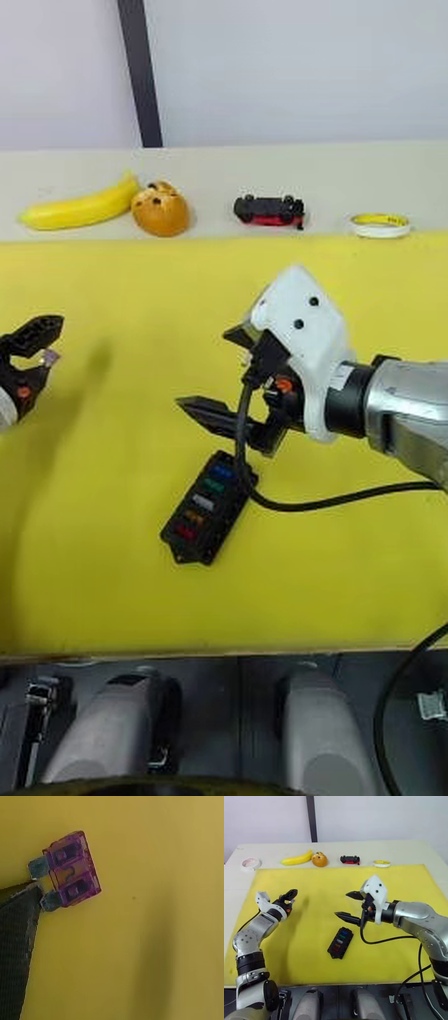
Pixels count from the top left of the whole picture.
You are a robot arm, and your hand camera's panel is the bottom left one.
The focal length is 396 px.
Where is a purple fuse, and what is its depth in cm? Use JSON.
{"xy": [69, 870], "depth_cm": 10.2}
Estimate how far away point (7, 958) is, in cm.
7.5
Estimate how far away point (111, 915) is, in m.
0.124
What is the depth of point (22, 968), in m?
0.082
